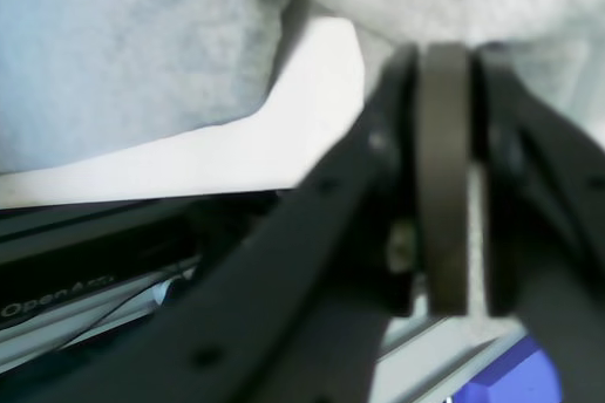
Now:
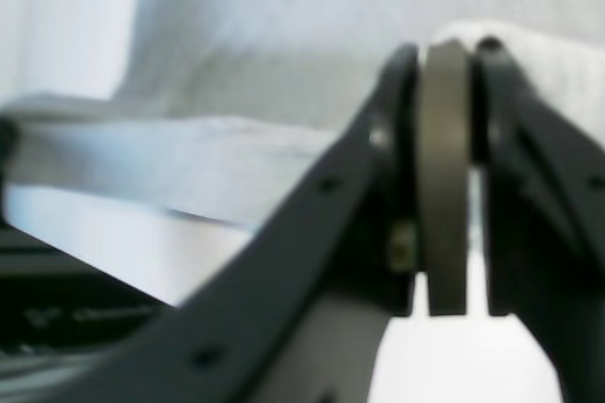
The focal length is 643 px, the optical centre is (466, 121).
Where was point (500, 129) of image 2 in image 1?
on the gripper
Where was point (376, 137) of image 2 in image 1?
on the gripper
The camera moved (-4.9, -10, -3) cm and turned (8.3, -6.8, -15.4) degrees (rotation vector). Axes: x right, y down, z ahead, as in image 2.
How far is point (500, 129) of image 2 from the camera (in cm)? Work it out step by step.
Same point in image 1: it moves with the camera, so can't triangulate
Depth ≈ 9.7 cm
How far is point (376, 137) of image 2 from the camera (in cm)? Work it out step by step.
Same point in image 1: it moves with the camera, so can't triangulate
Depth ≈ 9.4 cm
